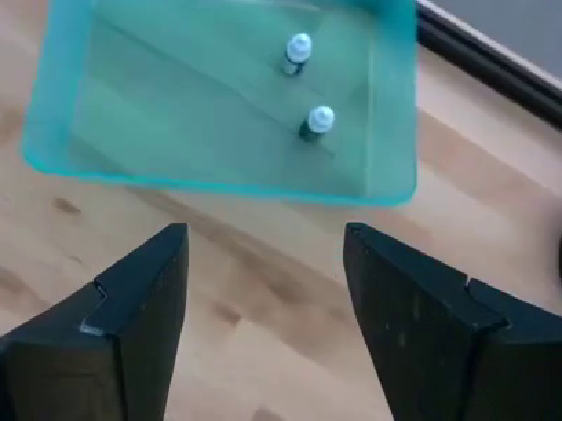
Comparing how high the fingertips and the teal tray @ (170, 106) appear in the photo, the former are lower.
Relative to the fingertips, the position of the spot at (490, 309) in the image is lower.
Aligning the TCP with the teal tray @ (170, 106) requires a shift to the left.
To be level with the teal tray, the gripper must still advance 259mm.
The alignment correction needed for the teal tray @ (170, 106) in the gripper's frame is 62mm to the left and 23mm down.
